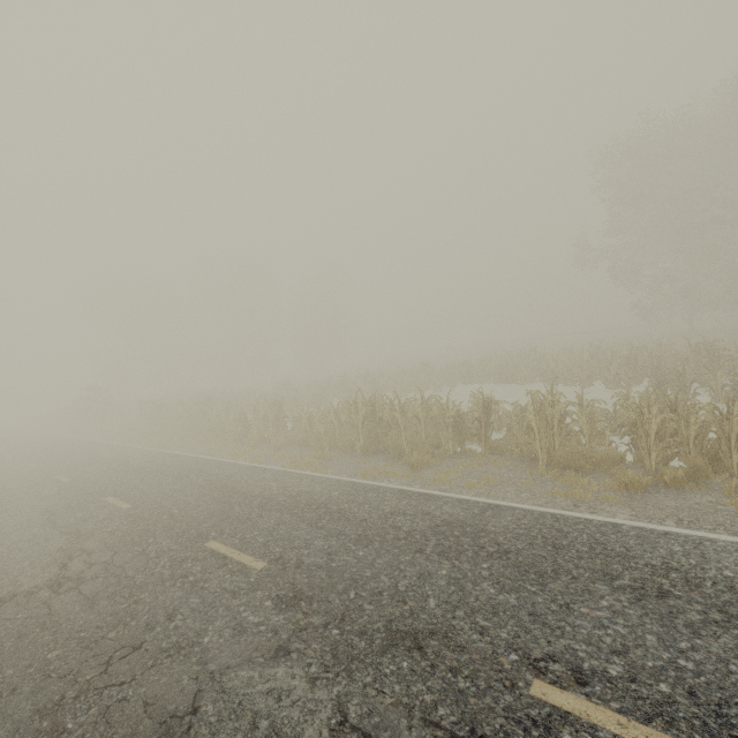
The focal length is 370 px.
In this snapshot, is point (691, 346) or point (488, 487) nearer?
point (488, 487)

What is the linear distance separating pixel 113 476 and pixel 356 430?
8753 millimetres

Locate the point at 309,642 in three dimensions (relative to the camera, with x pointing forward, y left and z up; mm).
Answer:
(4246, 683, -3151)

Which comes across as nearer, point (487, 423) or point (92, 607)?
point (92, 607)

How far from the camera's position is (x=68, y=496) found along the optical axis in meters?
11.4

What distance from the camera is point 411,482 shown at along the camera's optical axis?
30.1ft

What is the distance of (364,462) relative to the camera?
11180 millimetres

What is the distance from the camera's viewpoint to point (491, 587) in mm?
4703

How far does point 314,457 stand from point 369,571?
7.21 m

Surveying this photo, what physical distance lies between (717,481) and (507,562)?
5.04 m

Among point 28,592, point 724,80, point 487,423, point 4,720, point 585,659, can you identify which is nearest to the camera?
point 585,659

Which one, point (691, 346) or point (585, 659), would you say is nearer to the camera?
point (585, 659)

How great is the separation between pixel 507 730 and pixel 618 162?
34.6 meters

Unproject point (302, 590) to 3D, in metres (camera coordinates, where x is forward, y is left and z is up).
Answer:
(5.17, 0.93, -3.11)

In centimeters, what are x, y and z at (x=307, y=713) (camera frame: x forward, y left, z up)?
(343, 57, -320)

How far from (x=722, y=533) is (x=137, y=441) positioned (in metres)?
23.5

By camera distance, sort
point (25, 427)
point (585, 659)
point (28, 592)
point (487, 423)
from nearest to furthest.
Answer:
1. point (585, 659)
2. point (28, 592)
3. point (487, 423)
4. point (25, 427)

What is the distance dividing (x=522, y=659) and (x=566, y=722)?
63cm

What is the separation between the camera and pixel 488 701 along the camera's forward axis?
3.28 metres

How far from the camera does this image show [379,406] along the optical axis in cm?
1282

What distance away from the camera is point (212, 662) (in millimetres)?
4188
